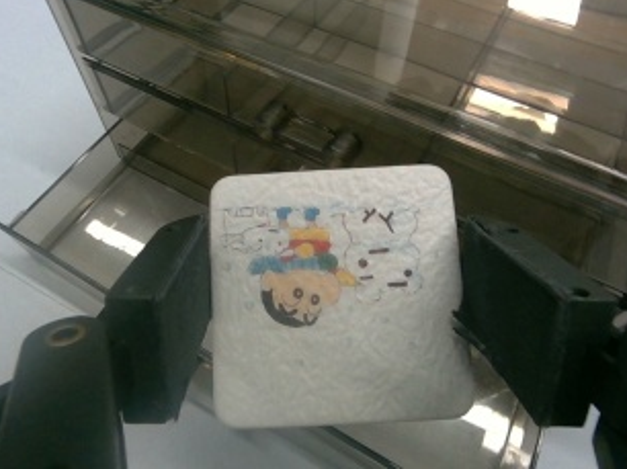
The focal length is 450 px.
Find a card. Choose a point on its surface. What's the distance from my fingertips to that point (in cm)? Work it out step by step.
Where the fingertips would meet: at (331, 257), depth ≈ 11.2 cm
Card: at (341, 351), depth ≈ 8.3 cm
Forward = object depth - fingertip depth = 8.3 - 11.2 = -2.9 cm
Right of the fingertips ≈ 0.0 cm
Down from the fingertips ≈ 1.5 cm
Straight-line distance = √(forward² + right² + down²) = √((-2.9)² + 0.0² + 1.5²) = 3.3 cm
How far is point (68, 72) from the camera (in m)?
0.285
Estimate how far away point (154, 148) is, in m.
0.229
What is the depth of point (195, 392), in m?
0.179
